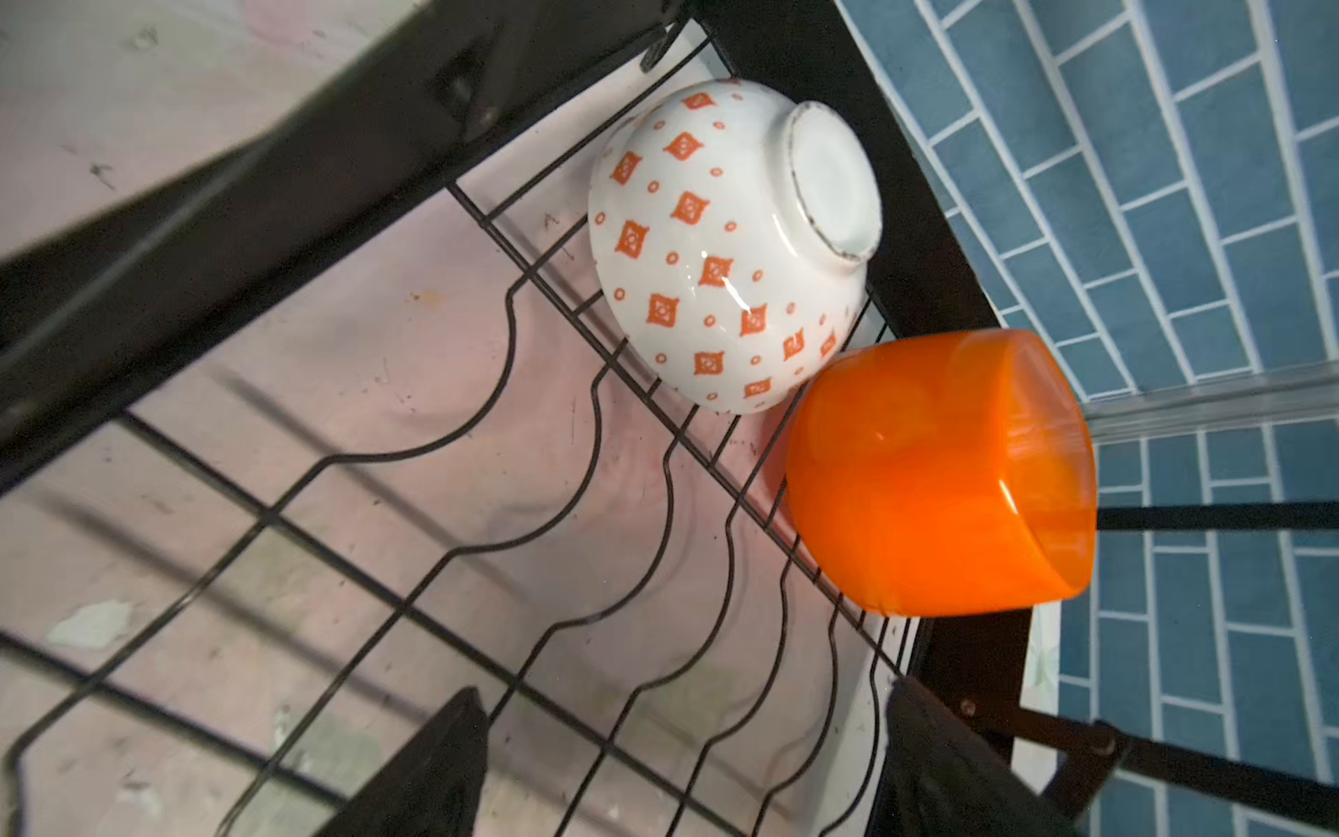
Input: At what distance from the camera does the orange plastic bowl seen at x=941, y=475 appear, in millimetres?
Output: 162 mm
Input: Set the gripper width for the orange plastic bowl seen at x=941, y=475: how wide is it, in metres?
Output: 0.118 m
